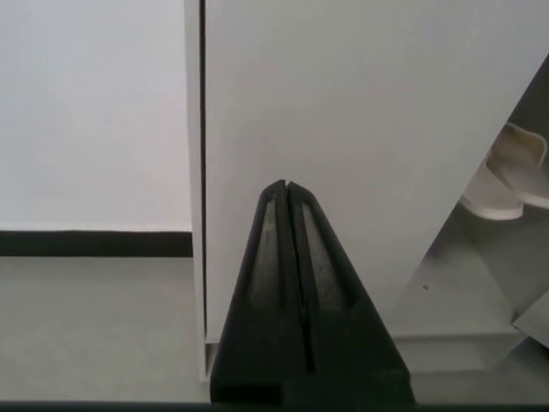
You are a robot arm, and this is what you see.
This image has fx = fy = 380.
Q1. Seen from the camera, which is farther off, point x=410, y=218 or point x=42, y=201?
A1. point x=42, y=201

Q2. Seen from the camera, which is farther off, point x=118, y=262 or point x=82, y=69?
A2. point x=118, y=262

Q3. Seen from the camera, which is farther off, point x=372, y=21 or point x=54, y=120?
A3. point x=54, y=120

